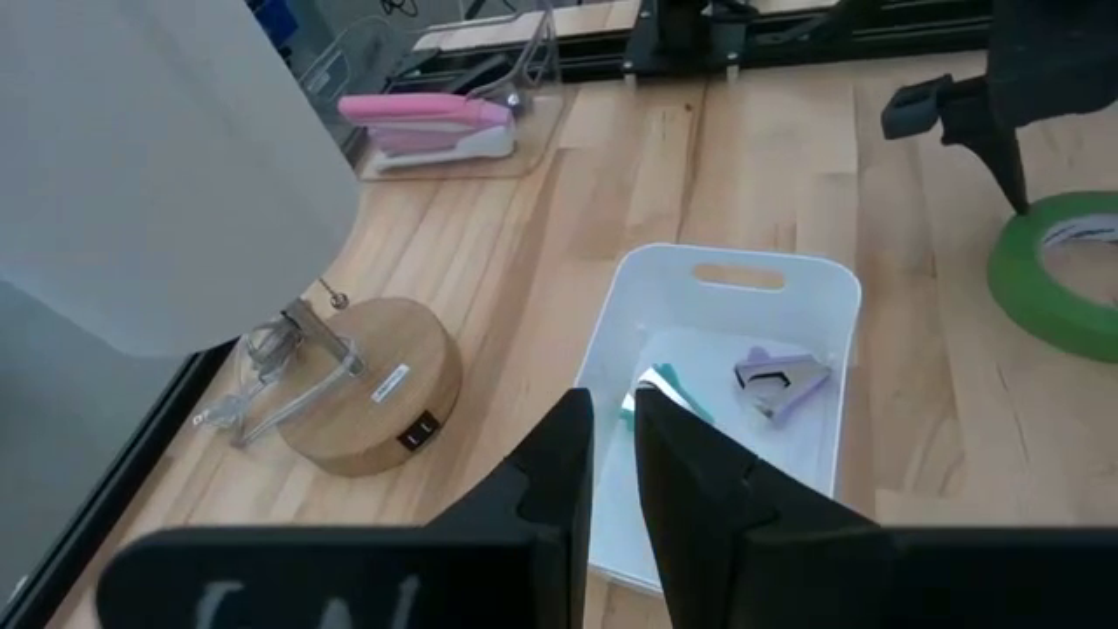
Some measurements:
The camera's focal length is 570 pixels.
- Suppose the green tape roll stays put and the purple staple remover gets nudged away from it. Seen from the camera, does the purple staple remover slide right or left?
- left
- Packing a shelf left to right in the order shown in the photo, does the green tape roll go in before or after the purple staple remover?
- after
